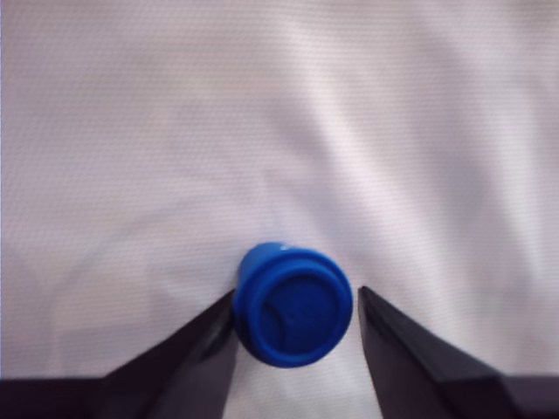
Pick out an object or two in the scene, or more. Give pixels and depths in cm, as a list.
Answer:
- cloth [279, 132]: 14.8 cm
- capsule [293, 305]: 11.0 cm

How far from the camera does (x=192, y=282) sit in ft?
0.494

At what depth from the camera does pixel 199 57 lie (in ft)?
0.448

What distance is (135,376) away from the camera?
3.15 inches

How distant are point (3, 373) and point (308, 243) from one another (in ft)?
0.393

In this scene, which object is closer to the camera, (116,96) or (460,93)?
(116,96)

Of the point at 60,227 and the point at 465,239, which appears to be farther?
the point at 465,239

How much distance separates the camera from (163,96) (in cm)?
13.6

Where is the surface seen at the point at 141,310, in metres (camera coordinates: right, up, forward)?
(-0.053, -0.038, 0.148)

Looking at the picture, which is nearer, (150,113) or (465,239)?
(150,113)

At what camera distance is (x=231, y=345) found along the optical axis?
0.115 meters

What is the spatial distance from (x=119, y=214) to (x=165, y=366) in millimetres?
72

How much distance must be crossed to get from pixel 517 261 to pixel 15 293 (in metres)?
0.204

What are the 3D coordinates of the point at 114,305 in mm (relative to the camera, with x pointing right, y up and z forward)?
(-61, -36, 145)

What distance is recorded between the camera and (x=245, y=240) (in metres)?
0.152

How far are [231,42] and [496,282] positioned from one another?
0.504 ft

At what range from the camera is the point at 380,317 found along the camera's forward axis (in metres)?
0.105

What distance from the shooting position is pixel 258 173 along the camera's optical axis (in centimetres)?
14.9
